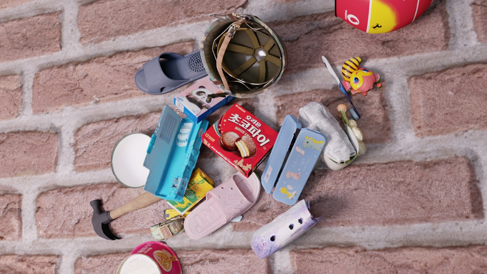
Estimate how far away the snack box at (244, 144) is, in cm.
88.9
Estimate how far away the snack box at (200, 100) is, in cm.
91.8
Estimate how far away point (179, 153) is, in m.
0.841
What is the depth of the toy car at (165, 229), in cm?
93.4
